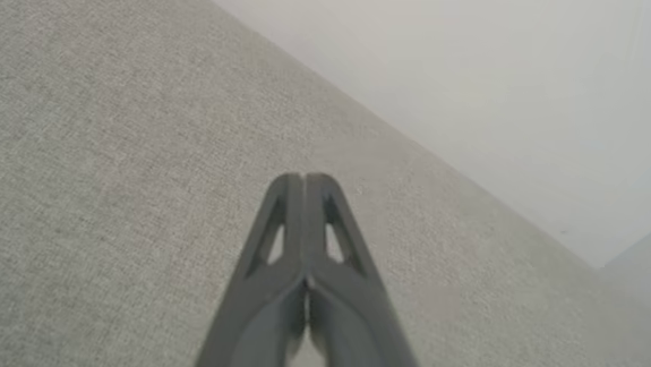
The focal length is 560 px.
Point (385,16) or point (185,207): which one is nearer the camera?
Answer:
Point (185,207) is nearer the lens.
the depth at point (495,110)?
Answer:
The camera is 701 mm from point (495,110).
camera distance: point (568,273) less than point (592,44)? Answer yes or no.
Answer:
yes
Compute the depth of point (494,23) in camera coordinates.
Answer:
The camera is 626 mm from point (494,23).
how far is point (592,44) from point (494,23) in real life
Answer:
124 mm or so.
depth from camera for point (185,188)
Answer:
275 mm or so.
